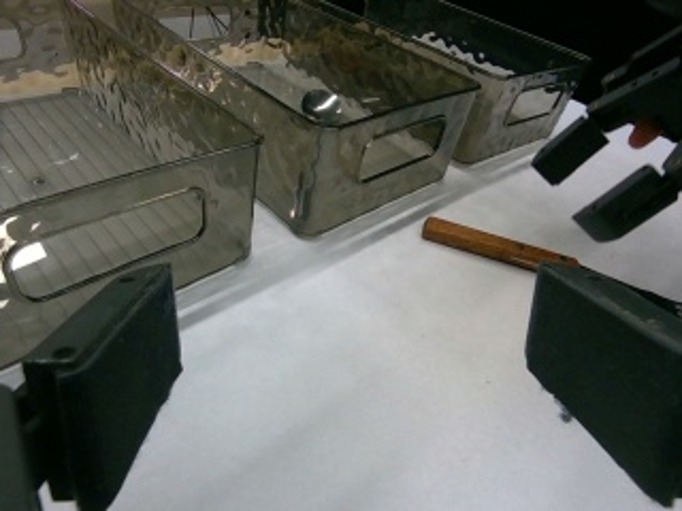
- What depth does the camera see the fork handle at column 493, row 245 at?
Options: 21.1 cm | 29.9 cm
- 29.9 cm
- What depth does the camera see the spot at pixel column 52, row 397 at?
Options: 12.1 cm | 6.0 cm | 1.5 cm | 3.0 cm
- 6.0 cm
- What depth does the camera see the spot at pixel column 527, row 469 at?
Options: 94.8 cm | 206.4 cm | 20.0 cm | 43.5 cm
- 20.0 cm
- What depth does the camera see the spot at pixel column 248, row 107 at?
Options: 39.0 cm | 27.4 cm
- 27.4 cm
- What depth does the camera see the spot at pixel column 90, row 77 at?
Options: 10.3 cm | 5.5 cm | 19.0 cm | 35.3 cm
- 35.3 cm
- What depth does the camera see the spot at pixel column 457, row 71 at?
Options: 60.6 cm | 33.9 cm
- 33.9 cm
